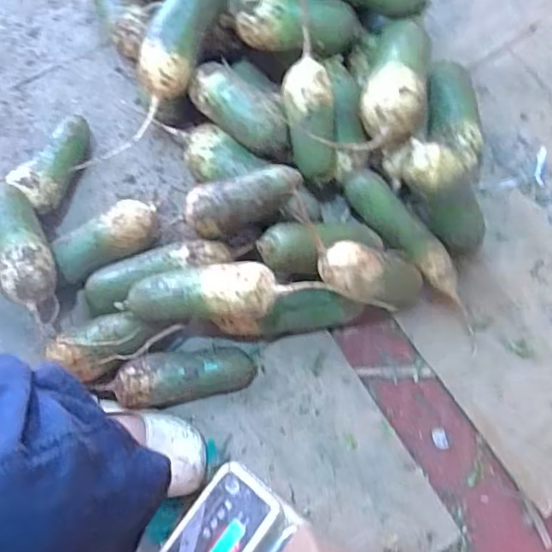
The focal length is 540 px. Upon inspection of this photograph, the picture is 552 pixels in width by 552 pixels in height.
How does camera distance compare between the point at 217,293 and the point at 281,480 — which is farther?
the point at 281,480

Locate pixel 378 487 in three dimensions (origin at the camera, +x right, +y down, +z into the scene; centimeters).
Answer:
(12.1, 24.9, 63.3)

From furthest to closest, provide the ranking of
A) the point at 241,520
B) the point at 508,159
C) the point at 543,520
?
the point at 508,159 > the point at 543,520 > the point at 241,520

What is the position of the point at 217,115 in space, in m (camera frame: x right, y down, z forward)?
(-0.073, -0.200, 0.669)

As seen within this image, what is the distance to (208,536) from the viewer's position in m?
0.573

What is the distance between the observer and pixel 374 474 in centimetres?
63.6

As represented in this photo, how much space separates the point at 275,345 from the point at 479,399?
262 millimetres

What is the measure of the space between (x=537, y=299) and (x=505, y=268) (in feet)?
0.180

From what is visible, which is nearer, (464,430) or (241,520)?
(241,520)

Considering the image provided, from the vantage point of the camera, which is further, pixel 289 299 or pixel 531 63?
pixel 531 63

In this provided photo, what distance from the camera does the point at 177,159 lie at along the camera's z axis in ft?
2.468

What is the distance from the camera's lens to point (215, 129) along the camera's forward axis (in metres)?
0.694

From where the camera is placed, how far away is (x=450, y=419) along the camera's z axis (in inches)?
26.12

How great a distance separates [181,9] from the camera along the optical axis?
64.6 cm

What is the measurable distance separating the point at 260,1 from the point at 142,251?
13.37 inches

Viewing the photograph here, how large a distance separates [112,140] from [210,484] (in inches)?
18.99

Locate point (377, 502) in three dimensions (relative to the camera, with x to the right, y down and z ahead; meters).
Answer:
(0.119, 0.265, 0.631)

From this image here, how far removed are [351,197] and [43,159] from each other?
0.396 metres

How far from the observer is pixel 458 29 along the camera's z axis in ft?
2.657

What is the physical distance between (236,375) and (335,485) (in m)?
0.176

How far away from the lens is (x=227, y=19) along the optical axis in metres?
0.709

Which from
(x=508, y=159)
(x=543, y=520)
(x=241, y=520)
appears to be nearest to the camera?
(x=241, y=520)

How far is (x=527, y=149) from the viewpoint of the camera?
75.5cm
